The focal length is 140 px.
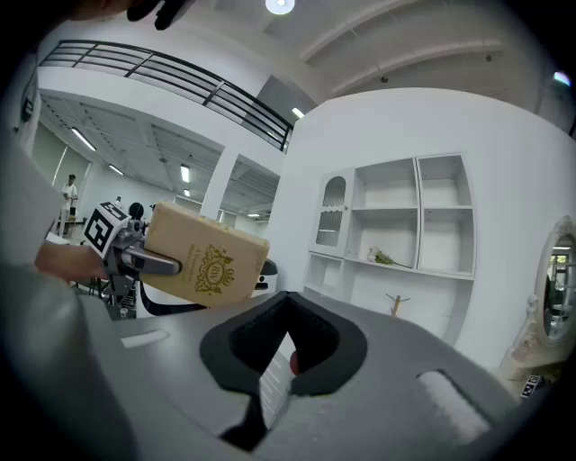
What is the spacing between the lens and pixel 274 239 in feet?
6.204

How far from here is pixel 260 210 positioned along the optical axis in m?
5.277

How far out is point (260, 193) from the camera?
3.839m

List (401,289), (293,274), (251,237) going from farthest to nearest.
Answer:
1. (293,274)
2. (401,289)
3. (251,237)

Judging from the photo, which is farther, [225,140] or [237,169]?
[237,169]

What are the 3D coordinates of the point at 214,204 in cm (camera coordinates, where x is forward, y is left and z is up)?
(159.5, 94.1, 28.3)

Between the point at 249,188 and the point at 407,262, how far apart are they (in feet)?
12.101

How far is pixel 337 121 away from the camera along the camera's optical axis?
4.968 ft

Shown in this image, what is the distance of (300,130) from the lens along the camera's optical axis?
2213mm

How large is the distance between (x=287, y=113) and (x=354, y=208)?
4.935 metres

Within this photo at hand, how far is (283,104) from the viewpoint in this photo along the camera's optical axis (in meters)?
3.634

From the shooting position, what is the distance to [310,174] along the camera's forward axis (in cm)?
167.0

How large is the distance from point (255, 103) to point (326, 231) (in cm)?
301.6

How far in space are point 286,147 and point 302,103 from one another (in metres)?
2.807

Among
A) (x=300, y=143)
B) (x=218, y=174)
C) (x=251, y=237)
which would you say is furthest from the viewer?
(x=300, y=143)

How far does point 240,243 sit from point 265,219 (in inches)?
212.21

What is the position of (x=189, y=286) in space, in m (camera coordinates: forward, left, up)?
(0.202, 0.179, -0.108)

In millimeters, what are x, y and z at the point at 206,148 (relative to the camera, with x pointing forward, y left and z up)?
(2061, 1501, 1447)

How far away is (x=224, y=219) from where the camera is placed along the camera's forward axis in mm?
6683

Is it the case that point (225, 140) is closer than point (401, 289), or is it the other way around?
point (401, 289)

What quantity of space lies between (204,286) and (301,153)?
215.6 centimetres

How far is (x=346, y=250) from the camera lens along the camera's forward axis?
81.1 centimetres

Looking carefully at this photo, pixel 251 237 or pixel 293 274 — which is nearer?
pixel 251 237
